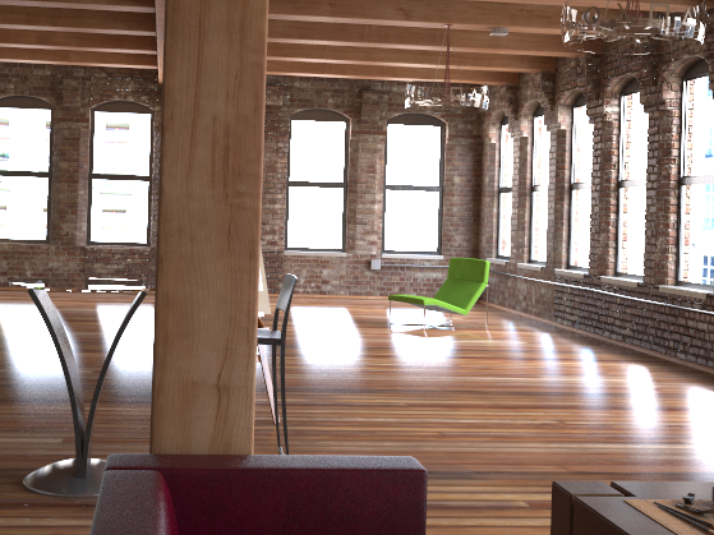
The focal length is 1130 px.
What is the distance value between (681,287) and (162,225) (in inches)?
331

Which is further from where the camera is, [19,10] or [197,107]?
[19,10]

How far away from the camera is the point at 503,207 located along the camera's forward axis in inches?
657

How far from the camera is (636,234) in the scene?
12.1 m

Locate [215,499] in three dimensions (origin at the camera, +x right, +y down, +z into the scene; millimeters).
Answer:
(-373, 609, 2994)

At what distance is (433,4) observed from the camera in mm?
10702

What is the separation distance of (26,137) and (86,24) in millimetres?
5245

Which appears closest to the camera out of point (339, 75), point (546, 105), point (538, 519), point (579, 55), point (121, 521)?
point (121, 521)

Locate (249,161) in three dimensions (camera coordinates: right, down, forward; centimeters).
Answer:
(-30, -30, 319)

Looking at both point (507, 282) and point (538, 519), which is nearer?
point (538, 519)

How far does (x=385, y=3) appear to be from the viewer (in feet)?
34.9

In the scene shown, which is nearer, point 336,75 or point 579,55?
point 579,55

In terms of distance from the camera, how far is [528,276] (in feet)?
49.3

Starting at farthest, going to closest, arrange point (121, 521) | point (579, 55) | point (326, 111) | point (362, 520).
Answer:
1. point (326, 111)
2. point (579, 55)
3. point (362, 520)
4. point (121, 521)

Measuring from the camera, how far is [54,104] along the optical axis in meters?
16.2

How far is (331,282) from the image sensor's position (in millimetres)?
17072

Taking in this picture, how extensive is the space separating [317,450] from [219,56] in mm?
3383

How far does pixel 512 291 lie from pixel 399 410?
8406 mm

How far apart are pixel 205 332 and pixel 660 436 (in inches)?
177

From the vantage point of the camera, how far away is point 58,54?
1437 cm

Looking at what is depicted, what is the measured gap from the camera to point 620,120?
1249 cm

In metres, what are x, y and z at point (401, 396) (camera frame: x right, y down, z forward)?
(0.31, 0.91, 8.08)

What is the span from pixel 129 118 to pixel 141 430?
35.6 ft
